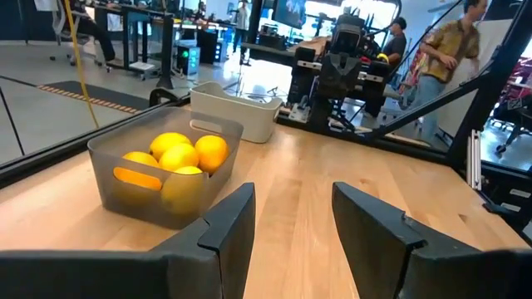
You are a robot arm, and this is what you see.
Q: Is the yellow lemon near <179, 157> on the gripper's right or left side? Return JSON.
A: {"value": "left"}
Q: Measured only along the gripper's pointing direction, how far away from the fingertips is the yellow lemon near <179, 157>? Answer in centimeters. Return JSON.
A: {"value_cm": 24.2}
